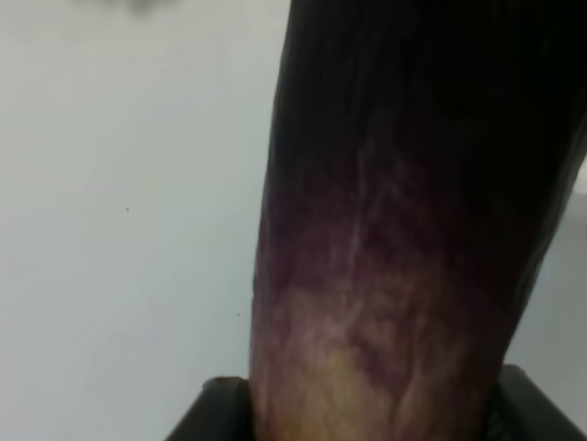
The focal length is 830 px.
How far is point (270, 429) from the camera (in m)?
0.101
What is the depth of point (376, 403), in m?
0.092
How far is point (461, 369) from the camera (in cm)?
9.3
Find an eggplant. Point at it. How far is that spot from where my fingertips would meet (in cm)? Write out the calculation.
Where the fingertips would meet: at (366, 433), depth ≈ 12.0 cm
Eggplant: at (460, 37), depth ≈ 7.6 cm
Ahead = object depth - fingertip depth = 7.6 - 12.0 = -4.4 cm
Right of the fingertips ≈ 0.7 cm
Down from the fingertips ≈ -4.6 cm
Total distance = sqrt(ahead^2 + right^2 + down^2) = sqrt((-4.4)^2 + 0.7^2 + (-4.6)^2) = 6.4 cm
